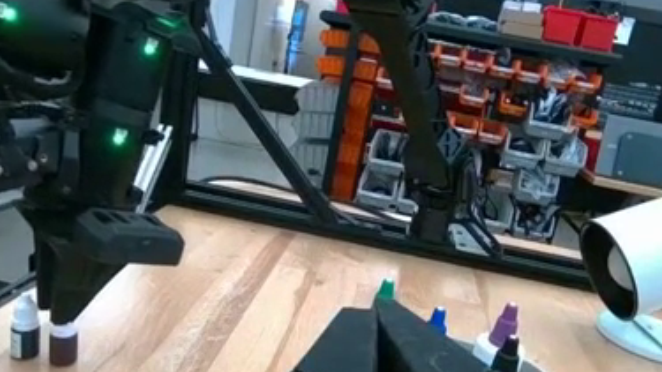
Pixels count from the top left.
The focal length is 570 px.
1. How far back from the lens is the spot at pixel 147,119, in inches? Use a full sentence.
The z-distance from the camera to the spot at pixel 147,119 is 14.3 in.
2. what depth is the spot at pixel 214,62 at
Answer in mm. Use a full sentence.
From the lens, the spot at pixel 214,62 is about 725 mm away.
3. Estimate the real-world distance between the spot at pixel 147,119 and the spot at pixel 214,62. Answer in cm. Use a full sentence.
The straight-line distance between the spot at pixel 147,119 and the spot at pixel 214,62 is 38.0 cm.
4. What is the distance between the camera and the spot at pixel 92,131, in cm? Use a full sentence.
Seen from the camera, the spot at pixel 92,131 lies at a depth of 34.0 cm.
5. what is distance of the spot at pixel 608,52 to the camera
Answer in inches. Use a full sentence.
The estimated depth of the spot at pixel 608,52 from the camera is 85.8 in.
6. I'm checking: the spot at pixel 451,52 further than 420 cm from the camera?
no
